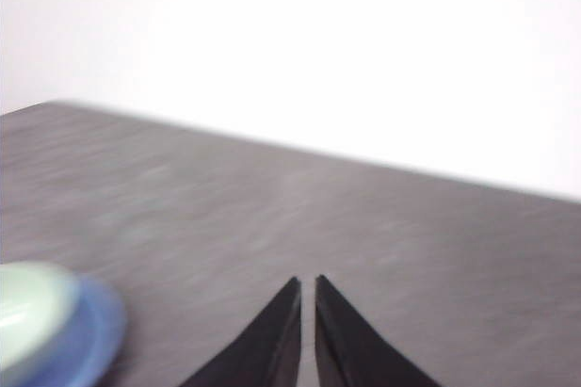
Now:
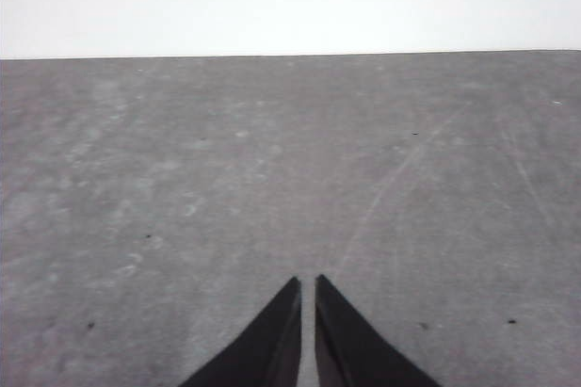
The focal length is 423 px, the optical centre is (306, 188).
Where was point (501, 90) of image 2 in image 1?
out of view
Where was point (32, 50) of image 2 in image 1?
[242, 129]
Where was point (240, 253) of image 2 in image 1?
out of view
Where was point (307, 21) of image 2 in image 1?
[473, 151]
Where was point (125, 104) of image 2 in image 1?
[304, 201]
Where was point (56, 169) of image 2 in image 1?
[250, 255]
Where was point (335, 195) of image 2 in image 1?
[468, 353]
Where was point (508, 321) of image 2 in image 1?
out of view
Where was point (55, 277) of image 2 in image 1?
hidden
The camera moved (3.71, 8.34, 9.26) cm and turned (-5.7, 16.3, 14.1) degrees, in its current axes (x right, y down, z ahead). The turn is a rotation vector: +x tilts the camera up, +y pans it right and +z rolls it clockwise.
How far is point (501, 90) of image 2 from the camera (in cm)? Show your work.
Same point in image 1: out of view, so can't triangulate
Depth by eye: about 56.3 cm
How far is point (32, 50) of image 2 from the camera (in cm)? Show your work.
Same point in image 1: (242, 129)
Lens distortion: small
With the camera's turn undone = (242, 129) rotated by (5.7, -16.3, -14.1) degrees = (88, 113)
Disparity in y = 113 - 50 = 63 px
Pixels from centre = 113 - 188 = -75 px
Depth = (focal length * move down - pixels from centre * move ahead) / disparity = (423 * 8.34 - (-75) * 9.26) / 63 = (3527.82 - (-694.5)) / 63 = 4222.32 / 63 = 67.0 cm
